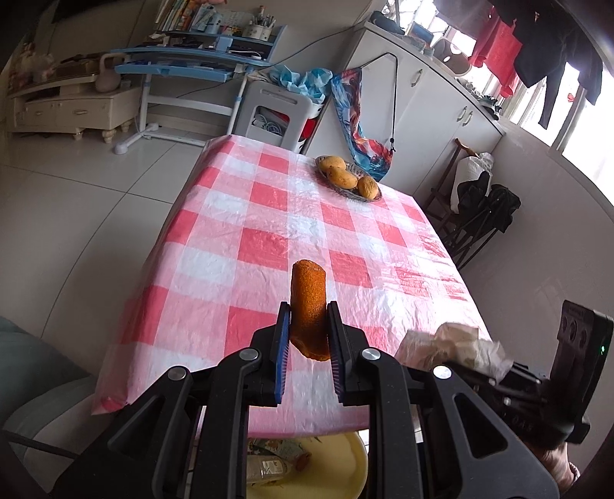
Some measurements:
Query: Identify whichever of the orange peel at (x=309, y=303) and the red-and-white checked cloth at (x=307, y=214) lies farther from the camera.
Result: the red-and-white checked cloth
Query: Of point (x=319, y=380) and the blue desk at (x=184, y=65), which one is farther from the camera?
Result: the blue desk at (x=184, y=65)
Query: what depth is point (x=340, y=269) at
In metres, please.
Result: about 0.291 m
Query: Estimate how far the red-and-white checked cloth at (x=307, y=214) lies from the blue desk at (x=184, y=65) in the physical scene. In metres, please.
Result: about 0.903 m
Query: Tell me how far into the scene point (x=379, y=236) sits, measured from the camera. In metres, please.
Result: about 0.387 m
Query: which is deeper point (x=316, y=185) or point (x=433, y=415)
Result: point (x=316, y=185)
